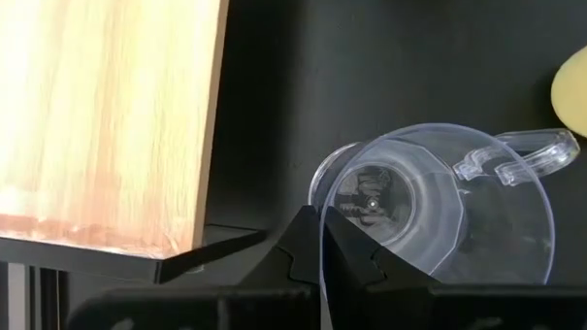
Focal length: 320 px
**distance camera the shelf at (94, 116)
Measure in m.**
0.191

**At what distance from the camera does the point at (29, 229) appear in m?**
0.190

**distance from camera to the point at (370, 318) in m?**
0.057

